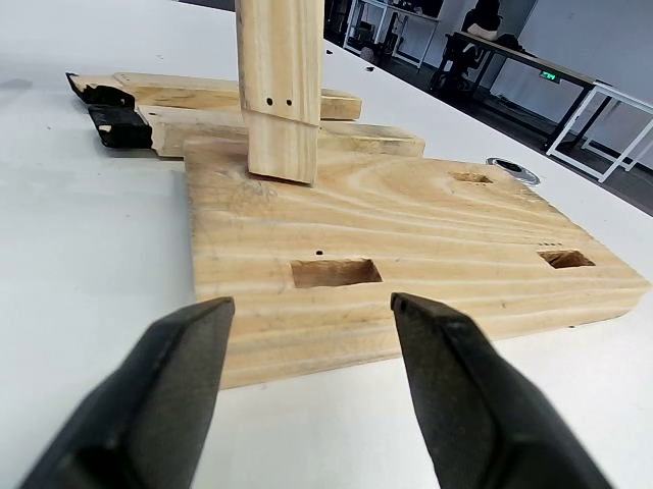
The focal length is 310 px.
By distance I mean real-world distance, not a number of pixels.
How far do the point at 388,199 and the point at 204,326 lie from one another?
14.0cm

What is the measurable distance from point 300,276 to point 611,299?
18.9 cm

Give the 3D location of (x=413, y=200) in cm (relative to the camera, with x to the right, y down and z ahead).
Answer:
(5.7, -4.2, 19.4)

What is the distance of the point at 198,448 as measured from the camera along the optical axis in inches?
2.89

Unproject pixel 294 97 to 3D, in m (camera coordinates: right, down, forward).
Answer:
(-0.014, -0.085, 0.154)

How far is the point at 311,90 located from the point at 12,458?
0.179 m

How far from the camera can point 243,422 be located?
4.31 inches

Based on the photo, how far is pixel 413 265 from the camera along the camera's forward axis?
0.149m

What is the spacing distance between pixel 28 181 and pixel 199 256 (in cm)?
12.9

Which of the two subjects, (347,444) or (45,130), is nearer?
(347,444)

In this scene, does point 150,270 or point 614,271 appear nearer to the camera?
point 150,270

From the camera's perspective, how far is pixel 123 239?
0.491 feet

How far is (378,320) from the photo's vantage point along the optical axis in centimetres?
12.6

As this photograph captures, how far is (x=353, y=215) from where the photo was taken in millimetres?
164

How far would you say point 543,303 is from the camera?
16.2 cm

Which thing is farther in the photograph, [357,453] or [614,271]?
[614,271]

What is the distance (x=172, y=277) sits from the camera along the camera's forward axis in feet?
0.456

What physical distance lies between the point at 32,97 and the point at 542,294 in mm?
368

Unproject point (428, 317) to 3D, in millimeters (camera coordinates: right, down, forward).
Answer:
(26, 12, 77)

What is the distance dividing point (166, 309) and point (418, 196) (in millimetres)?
159

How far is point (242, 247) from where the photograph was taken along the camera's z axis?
0.422 feet
